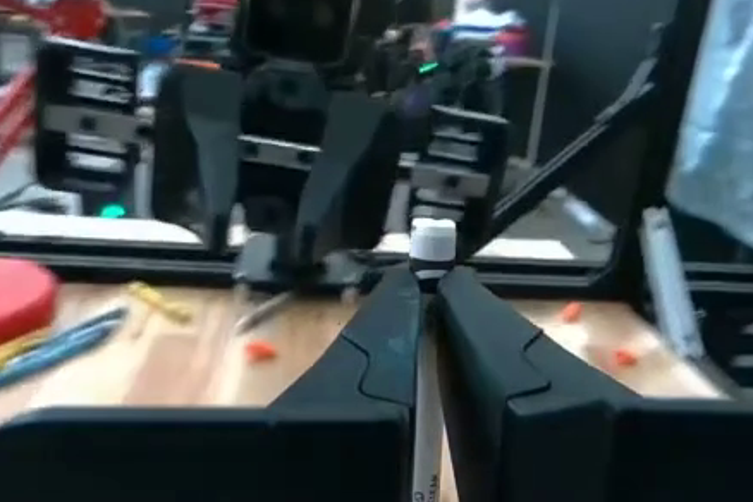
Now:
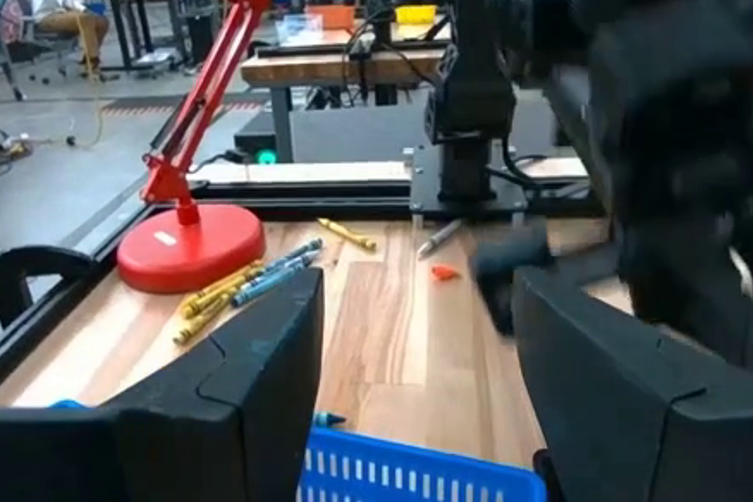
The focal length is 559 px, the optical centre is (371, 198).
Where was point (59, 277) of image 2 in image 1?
out of view
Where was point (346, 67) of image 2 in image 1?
hidden
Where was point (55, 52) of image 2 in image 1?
out of view
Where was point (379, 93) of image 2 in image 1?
hidden
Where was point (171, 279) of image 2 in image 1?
out of view
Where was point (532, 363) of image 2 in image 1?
on the gripper
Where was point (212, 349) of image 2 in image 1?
on the gripper
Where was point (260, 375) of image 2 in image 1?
on the gripper
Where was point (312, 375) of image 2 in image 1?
on the gripper
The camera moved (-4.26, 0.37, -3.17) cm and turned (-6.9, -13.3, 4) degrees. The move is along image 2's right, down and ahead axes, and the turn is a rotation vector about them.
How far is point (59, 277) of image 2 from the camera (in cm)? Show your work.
Same point in image 1: out of view, so can't triangulate
Depth ≈ 53.1 cm
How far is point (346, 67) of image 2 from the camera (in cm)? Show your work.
Same point in image 1: hidden, so can't triangulate
Depth ≈ 160.1 cm
